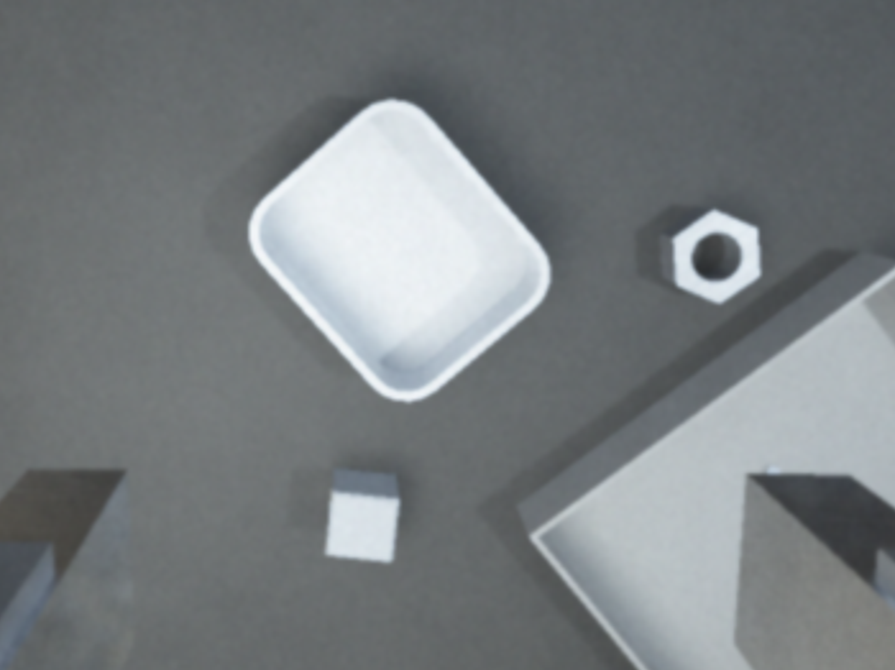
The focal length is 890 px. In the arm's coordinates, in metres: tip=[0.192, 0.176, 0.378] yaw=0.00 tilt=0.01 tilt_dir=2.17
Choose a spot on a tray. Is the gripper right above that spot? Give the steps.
Tray: pixel (400, 251)
Going straight down, the gripper lands at: (373, 233)
Gap right in the picture: about 0.013 m
Gap up in the picture: about -0.009 m
Picture right, in the arm's axes = (cos(yaw), sin(yaw)) = (cos(0.00), sin(0.00)) = (1.000, 0.000)
Picture up, in the arm's axes = (-sin(yaw), cos(yaw)) = (0.000, 1.000)
Move = gap right * picture right + gap up * picture up = 0.013 * (1.000, 0.000) + (-0.009) * (0.000, 1.000) = (0.013, -0.009) m
Target = tip + move = (0.192, 0.176) + (0.013, -0.009) = (0.205, 0.167) m
Length of the move = sqrt(0.013^2 + (-0.009)^2) = 0.016 m
Lined up (within 0.02 m)? 0.016 < 0.02, so yes
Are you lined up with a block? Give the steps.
Block: pixel (361, 515)
Going straight down, the gripper lands at: (373, 233)
Gap right in the picture: about -0.006 m
Gap up in the picture: about -0.134 m
Picture right, in the arm's axes = (cos(yaw), sin(yaw)) = (cos(0.00), sin(0.00)) = (1.000, 0.000)
Picture up, in the arm's axes = (-sin(yaw), cos(yaw)) = (0.000, 1.000)
Move = gap right * picture right + gap up * picture up = -0.006 * (1.000, 0.000) + (-0.134) * (0.000, 1.000) = (-0.006, -0.134) m
Target = tip + move = (0.192, 0.176) + (-0.006, -0.134) = (0.186, 0.042) m
Length of the move = sqrt((-0.006)^2 + (-0.134)^2) = 0.134 m
Lined up (within 0.02 m)? 0.134 >= 0.02, so no
